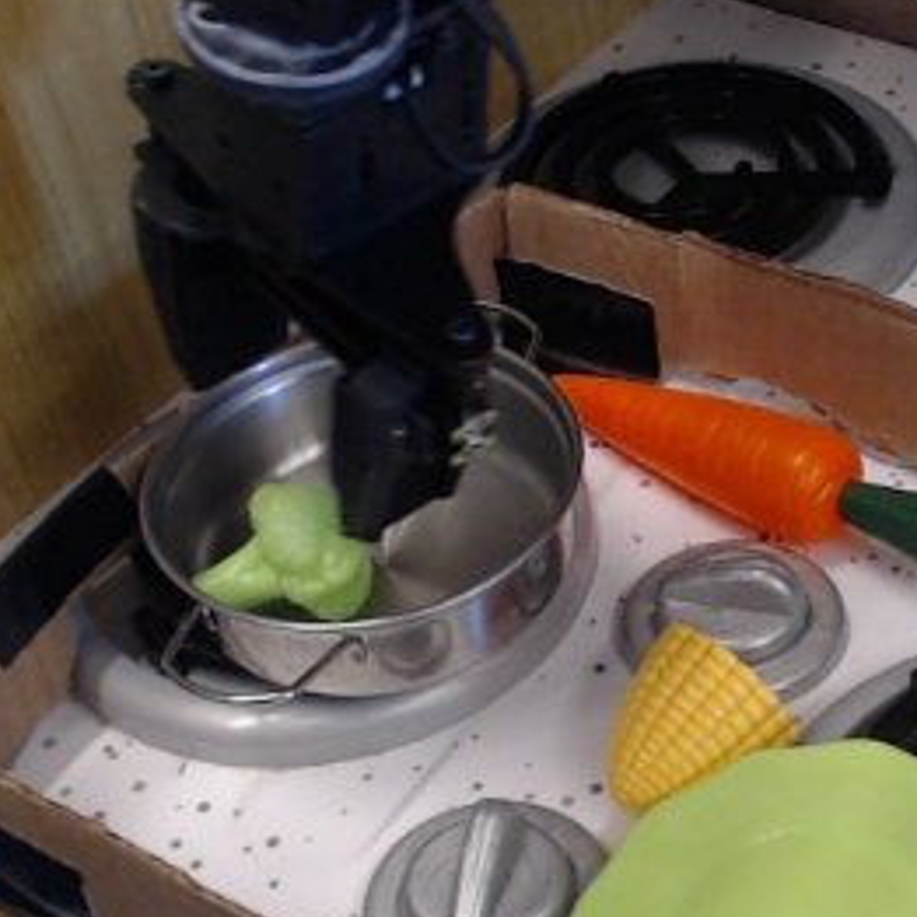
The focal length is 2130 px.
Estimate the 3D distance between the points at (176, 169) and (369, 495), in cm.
7.6
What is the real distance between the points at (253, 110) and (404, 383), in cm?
5.6
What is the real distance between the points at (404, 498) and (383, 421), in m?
0.042
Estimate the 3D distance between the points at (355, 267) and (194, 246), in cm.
4.9
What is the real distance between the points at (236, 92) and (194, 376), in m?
0.107
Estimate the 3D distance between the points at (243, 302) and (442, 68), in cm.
9.0
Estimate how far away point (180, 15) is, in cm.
36.6
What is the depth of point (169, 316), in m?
0.446
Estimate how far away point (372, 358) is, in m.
0.410
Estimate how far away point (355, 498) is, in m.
0.430
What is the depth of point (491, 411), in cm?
40.7
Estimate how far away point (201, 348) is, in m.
0.454
